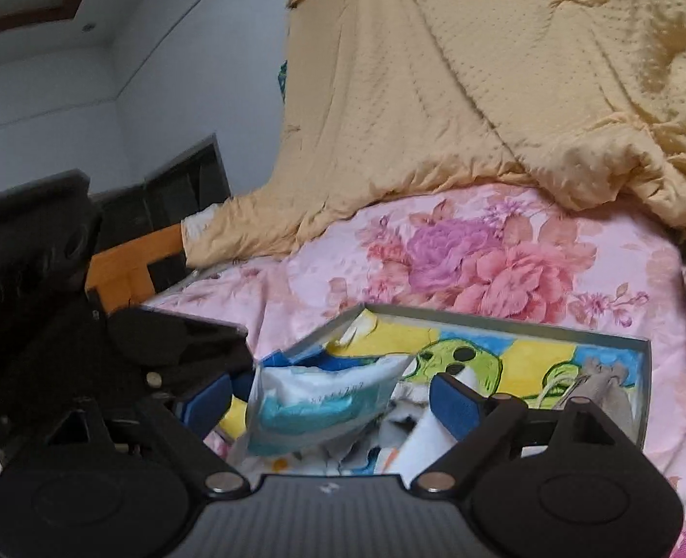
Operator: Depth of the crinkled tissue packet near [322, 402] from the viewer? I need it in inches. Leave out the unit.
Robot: 6.9
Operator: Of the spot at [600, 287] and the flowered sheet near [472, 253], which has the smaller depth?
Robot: spot at [600, 287]
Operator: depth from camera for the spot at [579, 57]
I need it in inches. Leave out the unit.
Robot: 18.6
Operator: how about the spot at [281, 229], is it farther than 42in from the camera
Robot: nope
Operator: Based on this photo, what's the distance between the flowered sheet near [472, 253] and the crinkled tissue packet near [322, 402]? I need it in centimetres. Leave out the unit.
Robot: 33.8
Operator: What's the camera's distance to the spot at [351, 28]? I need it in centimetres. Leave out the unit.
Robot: 81.6
